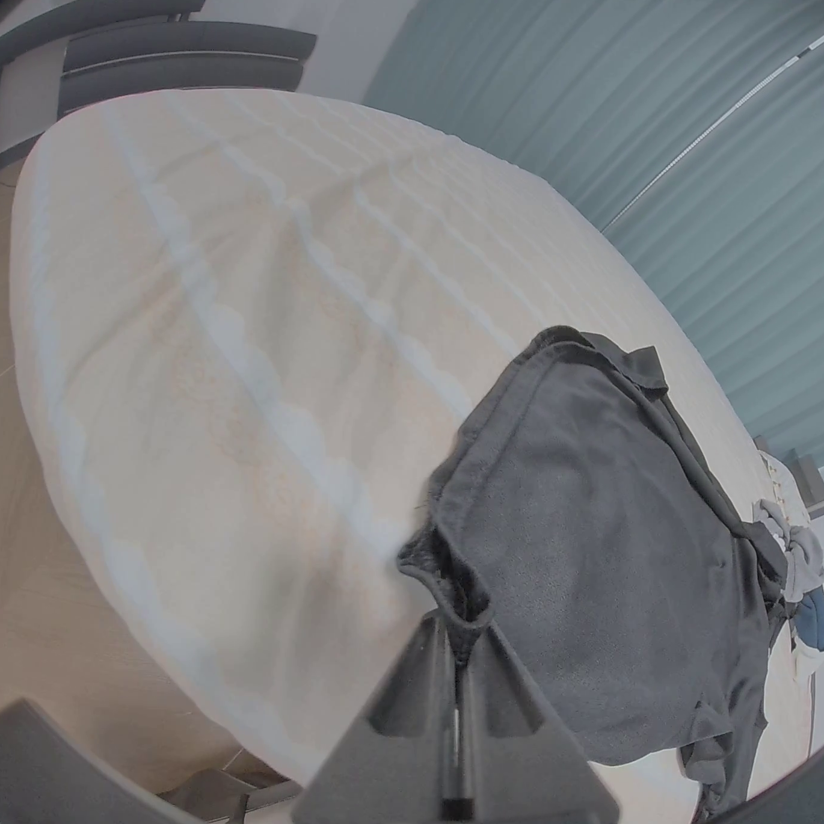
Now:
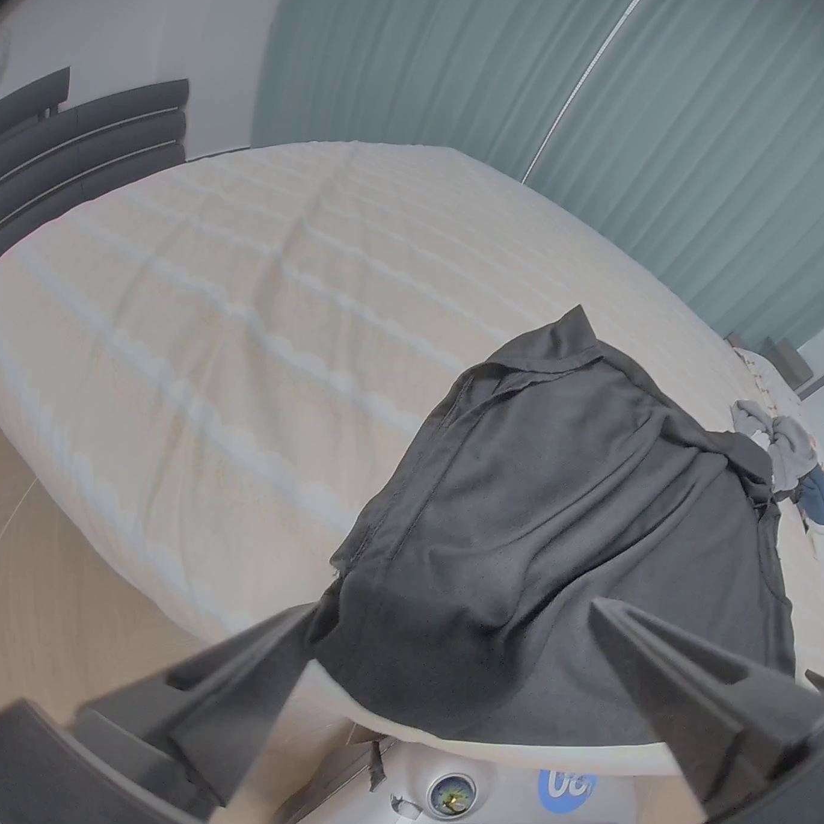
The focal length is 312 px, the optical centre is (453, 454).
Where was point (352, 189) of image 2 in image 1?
[445, 166]
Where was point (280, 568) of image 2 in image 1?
[202, 501]
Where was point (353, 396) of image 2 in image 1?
[386, 331]
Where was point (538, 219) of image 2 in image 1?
[611, 264]
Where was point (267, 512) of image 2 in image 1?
[218, 419]
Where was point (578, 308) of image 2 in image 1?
[651, 348]
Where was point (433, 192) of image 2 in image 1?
[520, 202]
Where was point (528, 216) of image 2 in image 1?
[602, 258]
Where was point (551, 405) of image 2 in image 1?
[606, 429]
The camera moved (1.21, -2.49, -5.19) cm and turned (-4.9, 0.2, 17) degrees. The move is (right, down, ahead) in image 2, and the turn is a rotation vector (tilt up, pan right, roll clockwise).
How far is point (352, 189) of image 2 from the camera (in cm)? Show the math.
Same point in image 1: (445, 166)
Lens distortion: too large to triangulate
Depth by eye ≈ 36.5 cm
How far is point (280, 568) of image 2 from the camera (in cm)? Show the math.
Same point in image 1: (202, 501)
Lens distortion: too large to triangulate
Depth by eye ≈ 13.4 cm
